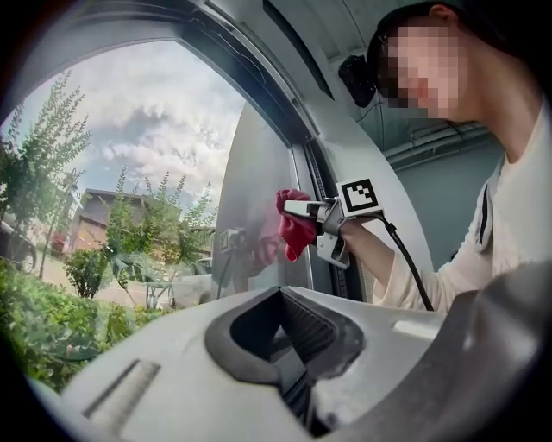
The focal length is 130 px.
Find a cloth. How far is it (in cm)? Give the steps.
Pixel: (297, 229)
Endpoints: (279, 226), (315, 222)
Span in the image = sqrt((315 - 279)**2 + (226 - 222)**2) = 36 px
True span ~ 7.9 cm
Depth = focal length * true span / span in the image = 130 * 7.9 / 36 = 28.5 cm
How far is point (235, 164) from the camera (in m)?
1.113
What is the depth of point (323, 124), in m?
0.607
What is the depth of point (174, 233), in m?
1.663
